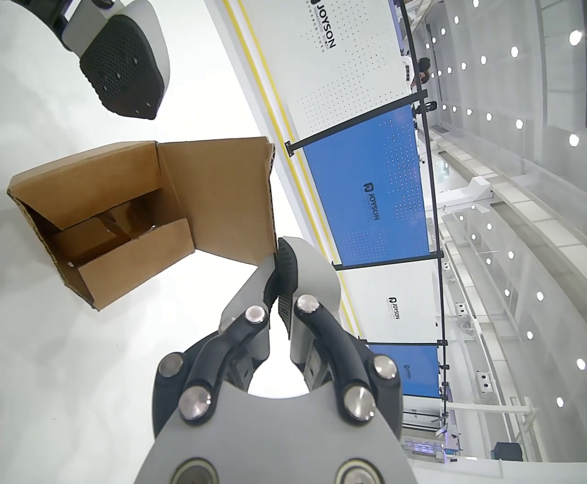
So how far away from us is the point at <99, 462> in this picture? approx. 0.185m
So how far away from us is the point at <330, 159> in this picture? approx. 2.121m
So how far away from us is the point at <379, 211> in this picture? approx. 2.229m
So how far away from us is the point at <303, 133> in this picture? approx. 2.099m
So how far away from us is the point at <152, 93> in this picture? approx. 0.102m
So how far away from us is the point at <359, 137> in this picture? approx. 1.915m
